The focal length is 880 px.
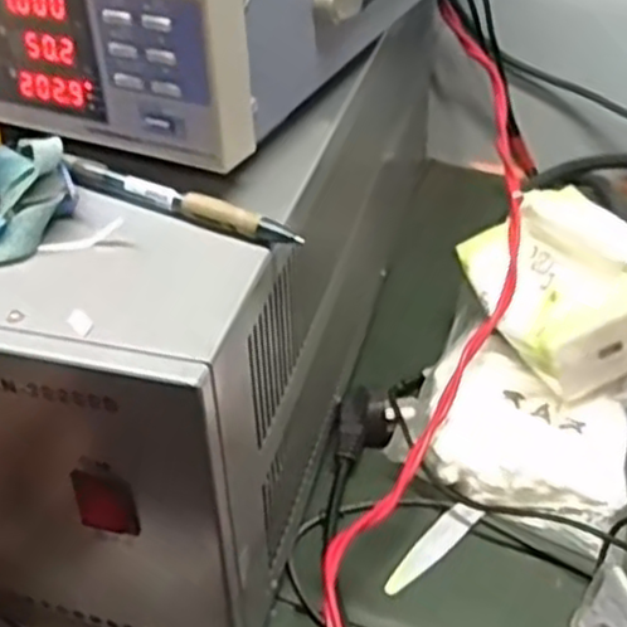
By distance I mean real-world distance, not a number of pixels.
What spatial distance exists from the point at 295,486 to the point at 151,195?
193 mm

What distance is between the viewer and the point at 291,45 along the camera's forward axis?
1.346 ft

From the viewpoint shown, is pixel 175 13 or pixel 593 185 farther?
pixel 593 185

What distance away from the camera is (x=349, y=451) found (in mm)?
538

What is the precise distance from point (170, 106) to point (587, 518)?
0.318m

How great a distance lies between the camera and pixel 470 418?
0.531 metres

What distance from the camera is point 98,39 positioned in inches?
14.53

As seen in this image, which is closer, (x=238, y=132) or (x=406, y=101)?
(x=238, y=132)

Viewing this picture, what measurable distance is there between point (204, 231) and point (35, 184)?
8.1 cm

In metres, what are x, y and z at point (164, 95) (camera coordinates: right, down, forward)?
(-0.064, -0.094, 0.370)

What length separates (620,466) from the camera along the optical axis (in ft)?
1.672

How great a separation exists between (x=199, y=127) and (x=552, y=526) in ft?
0.979

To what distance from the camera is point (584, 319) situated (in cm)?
50.2

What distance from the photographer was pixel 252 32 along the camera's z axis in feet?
1.269

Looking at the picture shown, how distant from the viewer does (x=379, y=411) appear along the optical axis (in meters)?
0.550

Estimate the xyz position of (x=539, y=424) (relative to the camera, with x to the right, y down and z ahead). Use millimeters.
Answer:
(129, 64, 521)

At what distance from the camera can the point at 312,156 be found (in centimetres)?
42.4

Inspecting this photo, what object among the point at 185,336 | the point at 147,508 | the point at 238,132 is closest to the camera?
the point at 185,336

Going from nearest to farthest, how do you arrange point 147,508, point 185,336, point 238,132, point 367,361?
point 185,336, point 238,132, point 147,508, point 367,361

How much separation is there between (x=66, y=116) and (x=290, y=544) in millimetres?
252

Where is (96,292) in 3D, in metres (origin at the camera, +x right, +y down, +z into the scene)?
(-0.087, -0.008, 0.344)

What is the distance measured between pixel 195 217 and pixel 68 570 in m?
0.211
